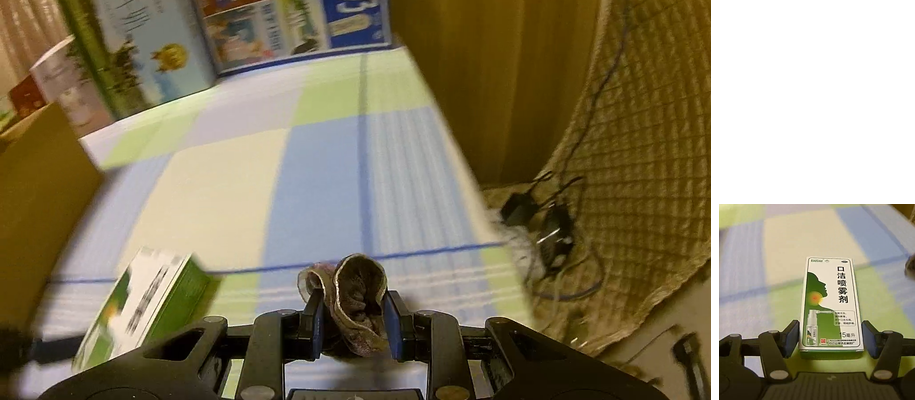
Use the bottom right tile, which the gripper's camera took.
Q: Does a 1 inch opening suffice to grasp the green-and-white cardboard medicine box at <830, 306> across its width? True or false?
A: False.
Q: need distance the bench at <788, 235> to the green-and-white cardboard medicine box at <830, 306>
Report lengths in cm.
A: 17.0 centimetres.
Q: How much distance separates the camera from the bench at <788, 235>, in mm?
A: 284 millimetres.
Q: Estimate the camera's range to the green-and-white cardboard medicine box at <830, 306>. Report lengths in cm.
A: 16.7 centimetres.
